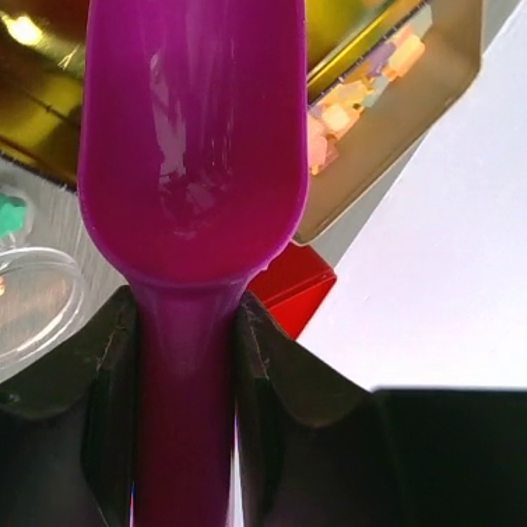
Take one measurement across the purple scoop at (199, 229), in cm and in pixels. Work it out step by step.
Physical size: about 4.3 cm
Edge pixels: (87, 229), (294, 229)
Apparent size = 294 - 87 = 207 px
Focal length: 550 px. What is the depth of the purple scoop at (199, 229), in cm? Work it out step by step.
Distance from the camera = focal length * physical size / apparent size = 550 * 4.3 / 207 = 11.4 cm
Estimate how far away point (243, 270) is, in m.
0.11
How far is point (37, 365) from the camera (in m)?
0.09
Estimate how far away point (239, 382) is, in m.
0.10
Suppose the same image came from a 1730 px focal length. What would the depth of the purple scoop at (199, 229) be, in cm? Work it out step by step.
Distance from the camera = focal length * physical size / apparent size = 1730 * 4.3 / 207 = 35.9 cm
